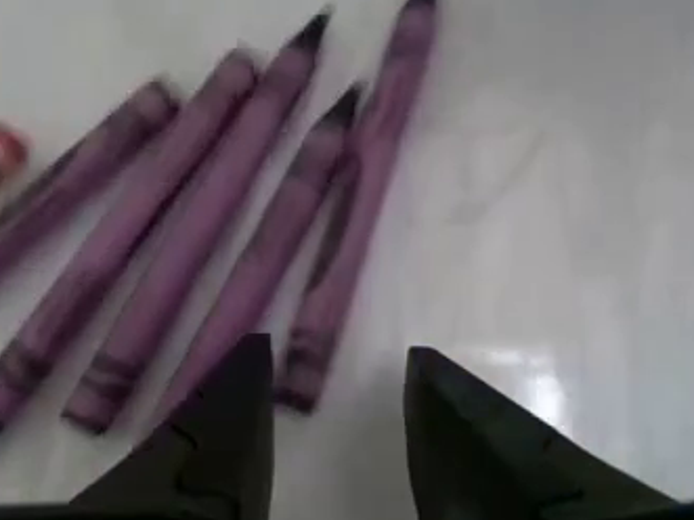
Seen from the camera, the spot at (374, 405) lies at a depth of 14 cm.
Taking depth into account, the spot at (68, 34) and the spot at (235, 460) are 13 cm apart.
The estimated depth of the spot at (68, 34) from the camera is 15 cm.
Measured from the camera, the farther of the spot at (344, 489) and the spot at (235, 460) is the spot at (344, 489).
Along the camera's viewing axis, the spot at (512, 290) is 15 cm out.
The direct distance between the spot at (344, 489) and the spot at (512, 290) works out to 5 cm.
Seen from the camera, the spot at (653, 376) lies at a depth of 14 cm.
